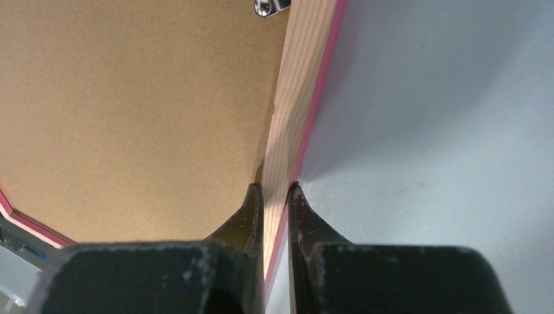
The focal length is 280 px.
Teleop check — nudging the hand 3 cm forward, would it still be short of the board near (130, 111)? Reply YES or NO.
YES
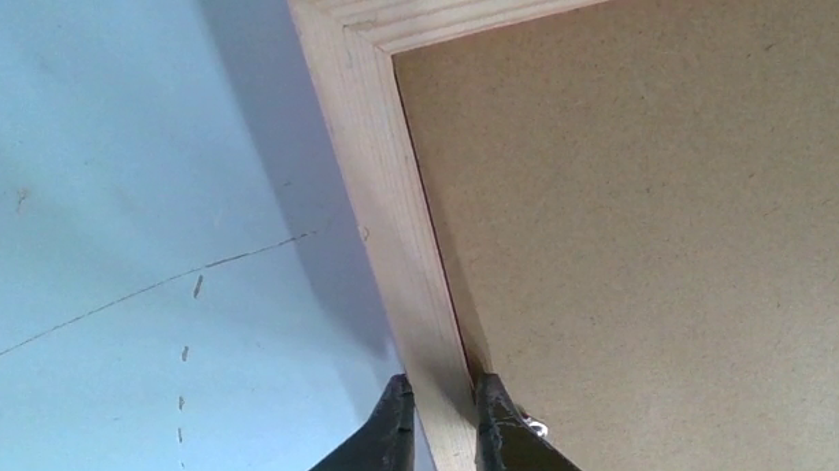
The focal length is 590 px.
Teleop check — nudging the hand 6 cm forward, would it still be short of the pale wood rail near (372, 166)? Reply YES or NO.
NO
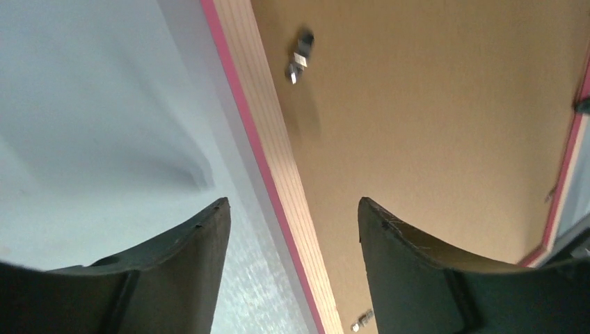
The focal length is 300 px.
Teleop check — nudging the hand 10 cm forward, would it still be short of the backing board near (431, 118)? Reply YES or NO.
NO
